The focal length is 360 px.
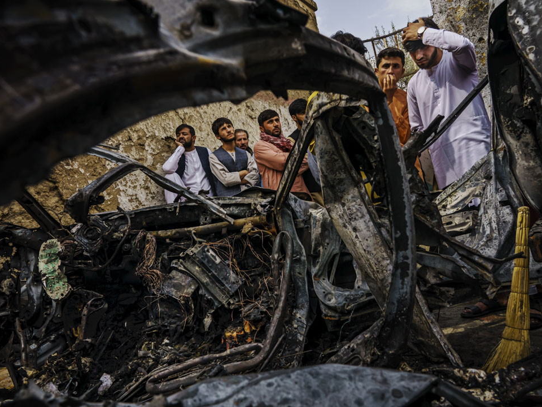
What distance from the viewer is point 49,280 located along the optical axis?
11.9ft

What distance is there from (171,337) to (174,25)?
10.5 ft

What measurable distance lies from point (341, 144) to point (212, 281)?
6.48 ft

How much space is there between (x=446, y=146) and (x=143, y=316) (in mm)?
3855

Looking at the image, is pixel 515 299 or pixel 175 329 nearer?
pixel 515 299

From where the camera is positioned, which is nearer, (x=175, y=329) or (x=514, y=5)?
(x=514, y=5)

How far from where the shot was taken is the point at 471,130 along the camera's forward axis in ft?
13.3

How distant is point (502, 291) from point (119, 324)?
3566 mm

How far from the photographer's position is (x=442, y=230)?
8.90 ft

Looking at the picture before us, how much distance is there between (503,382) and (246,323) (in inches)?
79.7

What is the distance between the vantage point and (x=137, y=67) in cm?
63

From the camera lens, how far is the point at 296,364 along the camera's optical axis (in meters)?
2.56

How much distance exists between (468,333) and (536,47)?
1954 mm

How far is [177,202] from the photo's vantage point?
4.10 metres

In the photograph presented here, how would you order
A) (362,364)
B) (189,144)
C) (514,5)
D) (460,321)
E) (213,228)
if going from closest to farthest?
(362,364) → (514,5) → (460,321) → (213,228) → (189,144)

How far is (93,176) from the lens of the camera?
21.3ft

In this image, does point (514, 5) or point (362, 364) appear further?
point (514, 5)

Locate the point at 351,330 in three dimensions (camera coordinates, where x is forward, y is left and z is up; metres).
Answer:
(3.01, -0.66, -1.05)

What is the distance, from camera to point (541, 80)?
6.45 ft

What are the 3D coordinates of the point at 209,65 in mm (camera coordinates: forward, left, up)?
(765, 130, 292)

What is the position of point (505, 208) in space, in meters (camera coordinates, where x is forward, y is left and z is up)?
(3.23, -2.06, -0.05)

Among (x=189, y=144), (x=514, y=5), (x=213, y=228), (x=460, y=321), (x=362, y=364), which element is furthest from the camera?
(x=189, y=144)

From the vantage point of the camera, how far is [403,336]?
5.51 ft
